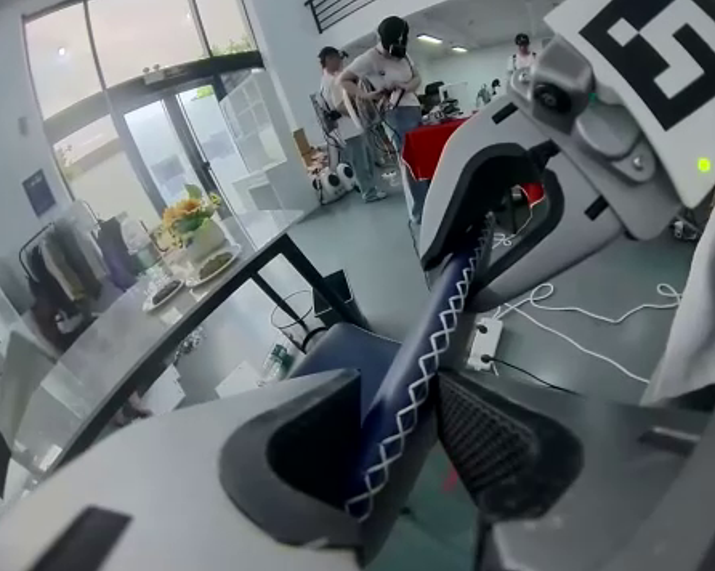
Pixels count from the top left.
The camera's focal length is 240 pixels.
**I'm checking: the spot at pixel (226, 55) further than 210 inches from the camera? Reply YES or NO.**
NO.

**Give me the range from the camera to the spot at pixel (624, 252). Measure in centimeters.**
86.3 centimeters.

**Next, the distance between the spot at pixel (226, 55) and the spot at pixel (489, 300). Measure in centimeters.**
504.8 centimeters.

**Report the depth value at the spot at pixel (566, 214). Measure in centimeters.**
8.8 centimeters.

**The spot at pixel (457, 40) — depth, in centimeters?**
388.8 centimeters.

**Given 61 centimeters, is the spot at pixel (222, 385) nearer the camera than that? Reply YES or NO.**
NO.

